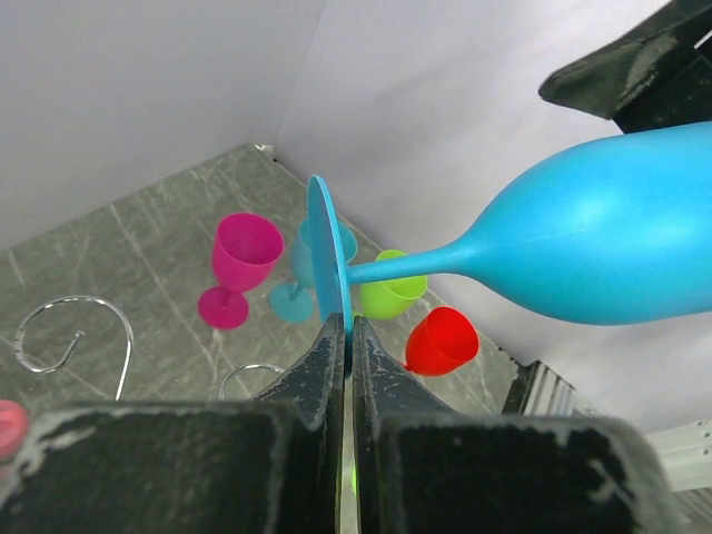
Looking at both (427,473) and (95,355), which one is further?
(95,355)

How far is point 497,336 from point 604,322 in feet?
2.482

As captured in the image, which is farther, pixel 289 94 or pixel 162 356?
pixel 289 94

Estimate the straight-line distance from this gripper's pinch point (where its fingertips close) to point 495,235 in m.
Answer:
0.064

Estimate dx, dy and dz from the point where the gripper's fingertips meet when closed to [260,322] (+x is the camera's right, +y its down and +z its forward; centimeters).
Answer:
(-14.4, 6.0, 51.2)

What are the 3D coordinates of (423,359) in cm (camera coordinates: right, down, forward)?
(9.2, 12.1, 58.6)

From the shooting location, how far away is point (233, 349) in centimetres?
61.6

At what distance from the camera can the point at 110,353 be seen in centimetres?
54.4

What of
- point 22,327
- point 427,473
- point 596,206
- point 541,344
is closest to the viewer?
point 427,473

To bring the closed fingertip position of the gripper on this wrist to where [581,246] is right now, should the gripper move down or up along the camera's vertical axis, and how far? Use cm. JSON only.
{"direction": "up", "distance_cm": 2.7}

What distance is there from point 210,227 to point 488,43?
0.515 meters

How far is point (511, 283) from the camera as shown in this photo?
0.550ft

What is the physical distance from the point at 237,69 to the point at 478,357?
64.9cm

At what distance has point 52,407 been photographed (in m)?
0.483

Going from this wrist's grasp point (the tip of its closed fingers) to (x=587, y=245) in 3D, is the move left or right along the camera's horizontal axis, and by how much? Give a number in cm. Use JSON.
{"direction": "right", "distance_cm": 8.0}

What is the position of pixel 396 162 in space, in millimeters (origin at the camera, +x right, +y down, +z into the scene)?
(77, -197, 803)

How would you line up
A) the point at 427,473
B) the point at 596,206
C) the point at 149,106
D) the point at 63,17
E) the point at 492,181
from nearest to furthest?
the point at 427,473 → the point at 596,206 → the point at 63,17 → the point at 149,106 → the point at 492,181

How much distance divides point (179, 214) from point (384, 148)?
377 mm

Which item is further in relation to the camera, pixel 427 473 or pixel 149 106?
pixel 149 106

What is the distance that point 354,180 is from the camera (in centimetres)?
87.2

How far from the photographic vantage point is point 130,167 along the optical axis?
654mm

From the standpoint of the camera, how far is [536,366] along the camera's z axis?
0.864 metres

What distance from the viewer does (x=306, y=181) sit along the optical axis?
93.5 centimetres

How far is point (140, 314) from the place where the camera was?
1.934 ft

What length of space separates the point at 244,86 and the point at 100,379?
1.658 feet

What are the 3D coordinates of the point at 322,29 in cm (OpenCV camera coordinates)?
(-5.7, -41.7, 74.9)

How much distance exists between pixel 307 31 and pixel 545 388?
788 mm
